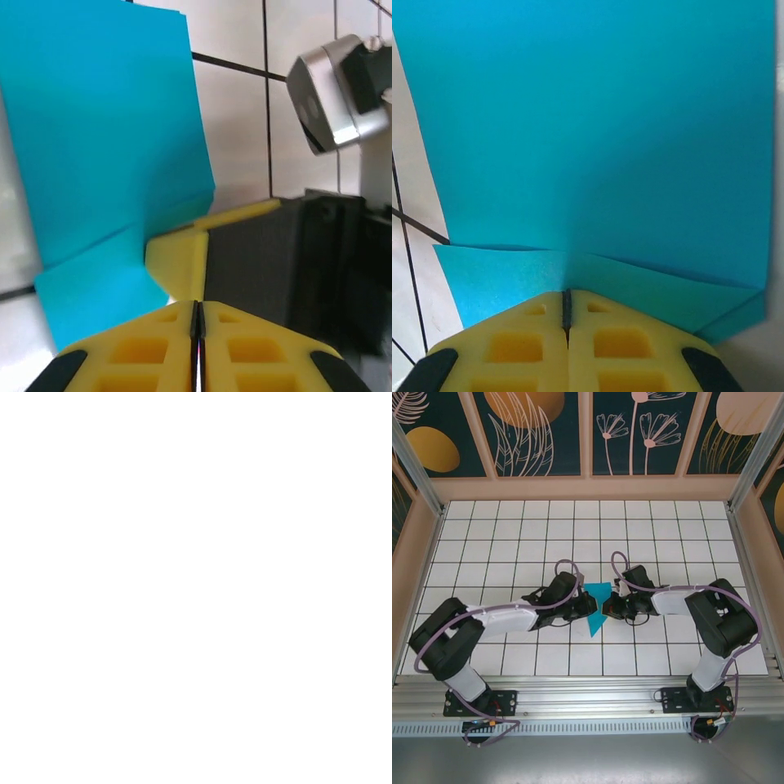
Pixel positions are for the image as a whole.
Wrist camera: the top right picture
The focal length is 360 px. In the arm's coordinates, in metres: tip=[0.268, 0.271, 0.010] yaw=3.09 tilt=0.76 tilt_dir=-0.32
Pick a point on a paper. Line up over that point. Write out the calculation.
Paper: pixel (588, 110)
Going straight down, the gripper lands at: (572, 307)
Gap right in the image ≈ 0.006 m
Gap up in the image ≈ 0.051 m
Image right, in the arm's axes = (cos(yaw), sin(yaw)) = (cos(3.09), sin(3.09)) = (-0.999, 0.052)
Image up, in the arm's axes = (-sin(yaw), cos(yaw)) = (-0.052, -0.999)
Move = gap right × image right + gap up × image up = 0.006 × (-0.999, 0.052) + 0.051 × (-0.052, -0.999) = (-0.009, -0.051) m
Target = tip + move = (0.268, 0.271) + (-0.009, -0.051) = (0.259, 0.220) m
Distance to move = √((-0.009)² + (-0.051)²) = 0.052 m
Lined up before the move (within 0.02 m)? 0.052 ≥ 0.02, so no
